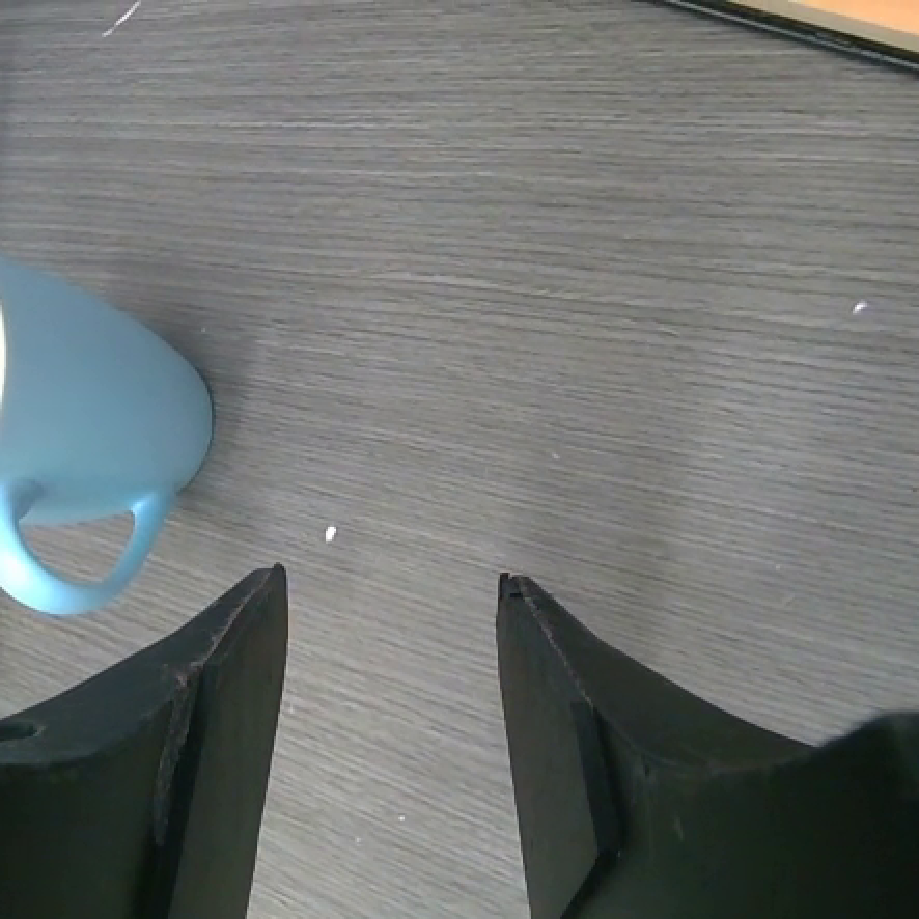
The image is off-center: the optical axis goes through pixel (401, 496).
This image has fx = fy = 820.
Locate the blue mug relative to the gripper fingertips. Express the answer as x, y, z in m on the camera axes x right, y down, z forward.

(-0.091, -0.038, 0.079)

